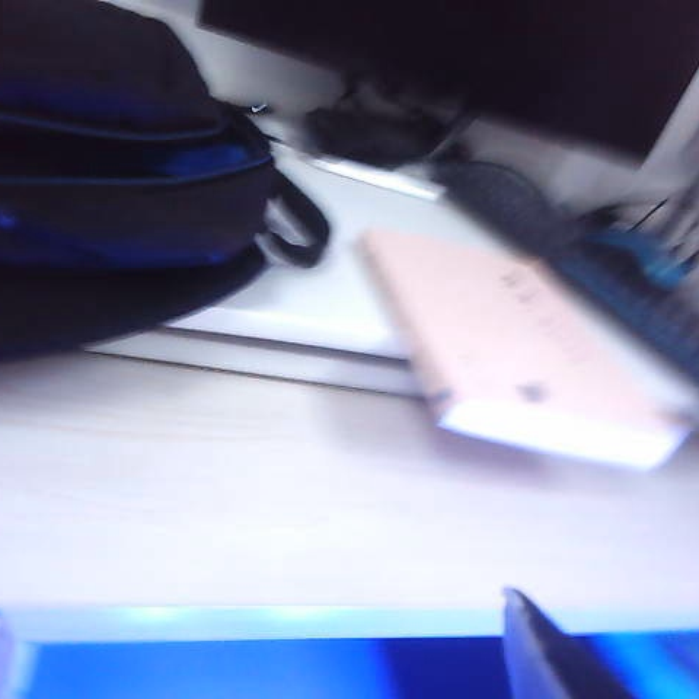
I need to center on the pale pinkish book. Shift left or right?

In the photo, the pale pinkish book is found to the right of the gripper.

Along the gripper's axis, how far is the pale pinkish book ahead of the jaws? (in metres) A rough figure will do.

The forward distance from the fingertips along the gripper's pointing direction to the pale pinkish book is 0.28 m.

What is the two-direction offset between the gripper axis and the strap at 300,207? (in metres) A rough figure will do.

Aligning the claw with the strap at 300,207 in the gripper's own frame takes 0.01 m to the left and 0.06 m down.

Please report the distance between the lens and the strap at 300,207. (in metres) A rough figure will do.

Relative to the camera, the strap at 300,207 sits at a depth of 0.48 m.

